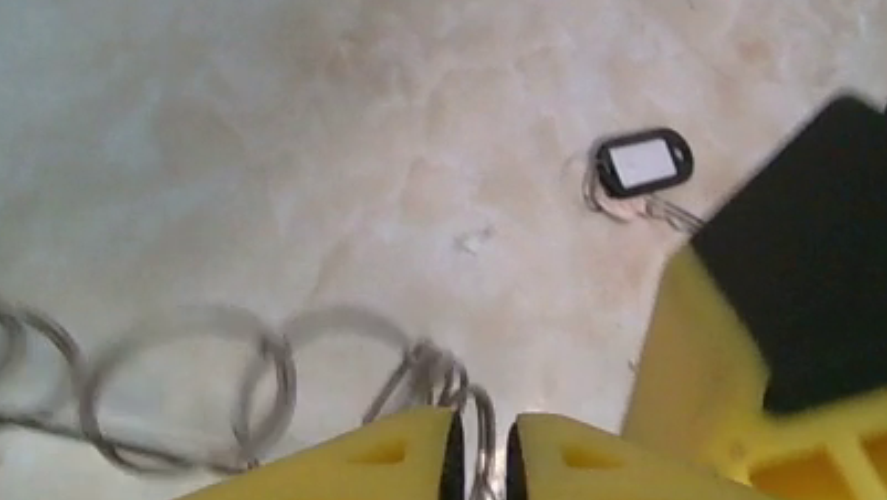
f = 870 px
**Is the gap between the fingertips and the black-rimmed white tag smaller than 110 mm?**
no

